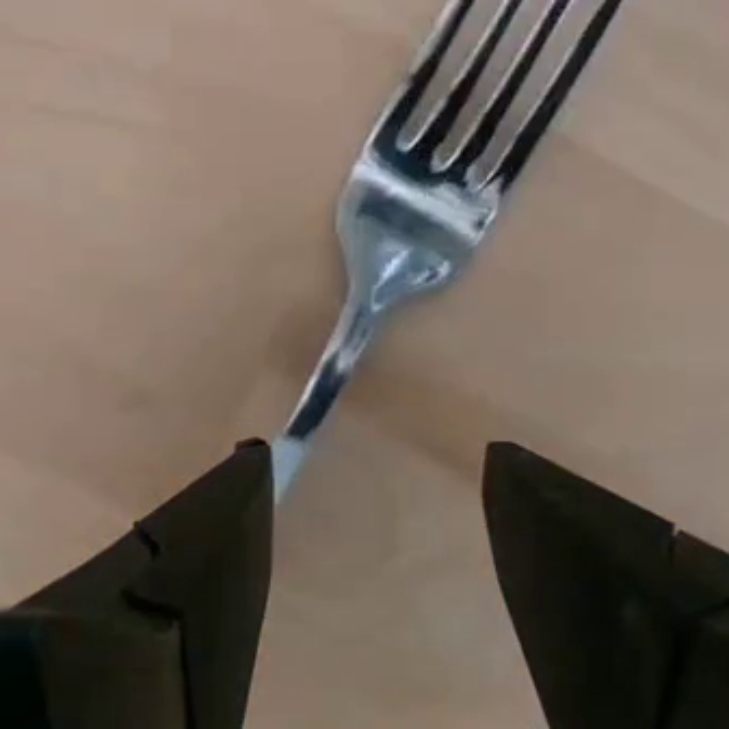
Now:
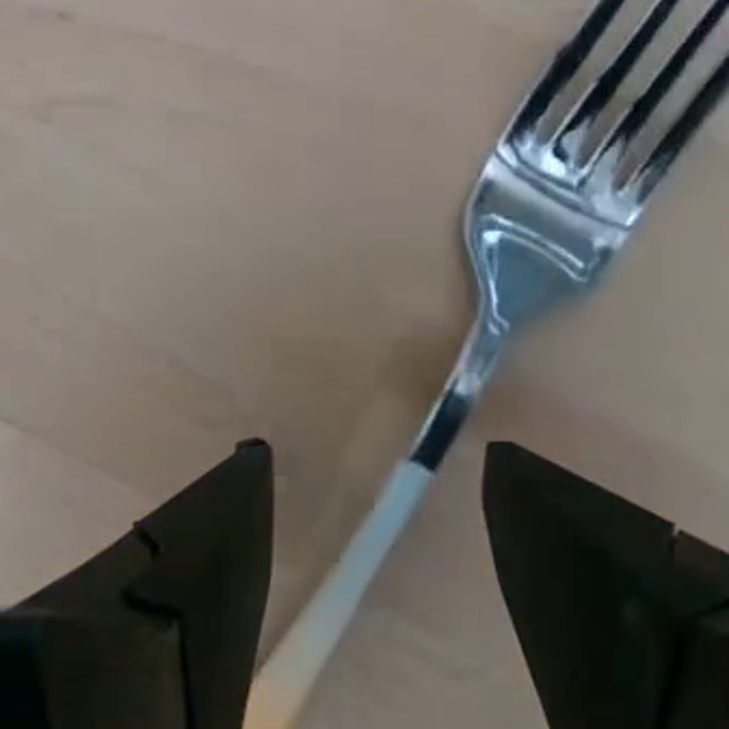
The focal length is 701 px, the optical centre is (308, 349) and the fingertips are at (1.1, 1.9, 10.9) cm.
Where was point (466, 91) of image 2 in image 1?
[331, 91]
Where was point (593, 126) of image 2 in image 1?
[452, 127]
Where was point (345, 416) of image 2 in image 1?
[234, 393]
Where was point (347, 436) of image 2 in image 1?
[236, 411]
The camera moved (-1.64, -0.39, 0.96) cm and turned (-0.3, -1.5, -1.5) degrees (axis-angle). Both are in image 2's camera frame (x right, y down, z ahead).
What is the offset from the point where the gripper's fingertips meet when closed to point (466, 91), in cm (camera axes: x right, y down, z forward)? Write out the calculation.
Match in image 1: (331, 91)
Lens distortion: small
Corrected for the turn = (331, 91) rotated by (0.3, 1.5, 1.5) degrees = (356, 87)
Parallax in x = 356 − 466 = -110 px
Pixels from centre = 356 − 308 = 48 px
Depth = (focal length × move right − pixels from centre × move ahead) / parallax = (701 × (-1.64) − 48 × 0.96) / (-110) = (-1149.64 − 46.08) / (-110) = -1195.72 / (-110) = 10.9 cm
Right of the camera = (x − centre x) × depth / focal length = (466 − 308) × 10.9 / 701 = 2.5 cm
Down from the camera = (y − centre y) × depth / focal length = (91 − 349) × 10.9 / 701 = -4.0 cm
Offset = (right, down, depth) − fingertips = (2.5, -4.0, 10.9) − (1.1, 1.9, 10.9) = (1.4, -5.9, 0.0) cm
Between the fingers? no
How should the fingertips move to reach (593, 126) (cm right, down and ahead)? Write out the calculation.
Match in image 1: (452, 127)
Lens distortion: small
Corrected for the turn = (452, 127) rotated by (0.3, 1.5, 1.5) degrees = (477, 126)
Parallax in x = 477 − 593 = -116 px
Pixels from centre = 477 − 308 = 169 px
Depth = (focal length × move right − pixels from centre × move ahead) / parallax = (701 × (-1.64) − 169 × 0.96) / (-116) = (-1149.64 − 162.24) / (-116) = -1311.88 / (-116) = 11.3 cm
Right of the camera = (x − centre x) × depth / focal length = (593 − 308) × 11.3 / 701 = 4.6 cm
Down from the camera = (y − centre y) × depth / focal length = (126 − 349) × 11.3 / 701 = -3.6 cm
Offset = (right, down, depth) − fingertips = (4.6, -3.6, 11.3) − (1.1, 1.9, 10.9) = (3.5, -5.5, 0.4) cm
Between the fingers? no
